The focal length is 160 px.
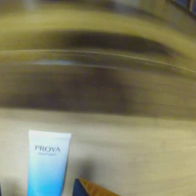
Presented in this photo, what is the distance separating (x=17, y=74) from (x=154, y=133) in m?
0.20

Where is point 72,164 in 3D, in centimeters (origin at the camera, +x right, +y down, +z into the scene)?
(-2.4, 8.0, 15.4)

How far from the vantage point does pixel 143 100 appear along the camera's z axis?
21.6cm

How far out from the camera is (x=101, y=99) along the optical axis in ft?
0.66

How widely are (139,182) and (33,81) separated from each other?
199 mm

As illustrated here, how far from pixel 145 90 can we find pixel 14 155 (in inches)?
7.84

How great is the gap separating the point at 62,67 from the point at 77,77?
0.088ft

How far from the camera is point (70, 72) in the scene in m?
0.21

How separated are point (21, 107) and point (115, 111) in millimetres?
116

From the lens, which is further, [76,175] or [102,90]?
[102,90]

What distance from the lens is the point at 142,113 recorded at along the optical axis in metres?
0.20

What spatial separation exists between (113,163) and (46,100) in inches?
4.59

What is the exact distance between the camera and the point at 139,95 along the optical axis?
0.22 m

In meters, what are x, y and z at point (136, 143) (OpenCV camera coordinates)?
(0.051, 0.060, 0.183)

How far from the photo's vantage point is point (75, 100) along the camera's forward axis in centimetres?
19.3

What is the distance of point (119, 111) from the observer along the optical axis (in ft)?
0.65

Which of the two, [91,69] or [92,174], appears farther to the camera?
[91,69]

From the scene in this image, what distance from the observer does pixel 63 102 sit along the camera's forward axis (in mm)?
189

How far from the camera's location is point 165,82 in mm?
248

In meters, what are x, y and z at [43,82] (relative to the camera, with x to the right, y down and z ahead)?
(-0.068, -0.025, 0.196)

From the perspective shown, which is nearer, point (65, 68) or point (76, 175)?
point (76, 175)
